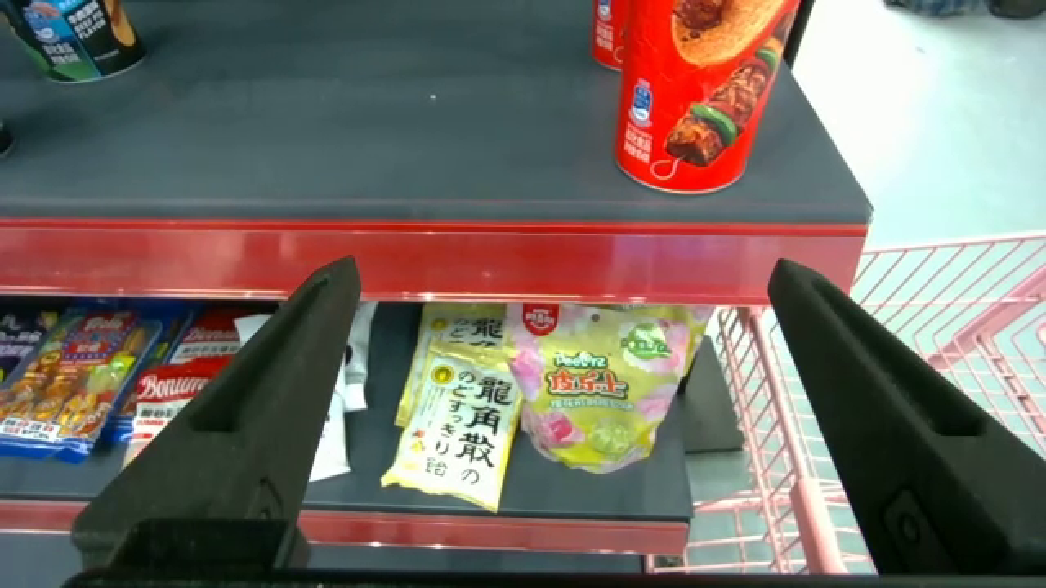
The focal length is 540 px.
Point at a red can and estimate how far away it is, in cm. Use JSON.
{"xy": [703, 90], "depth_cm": 21.5}
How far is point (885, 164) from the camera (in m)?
2.000
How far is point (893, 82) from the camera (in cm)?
233.3
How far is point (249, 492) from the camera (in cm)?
7.4
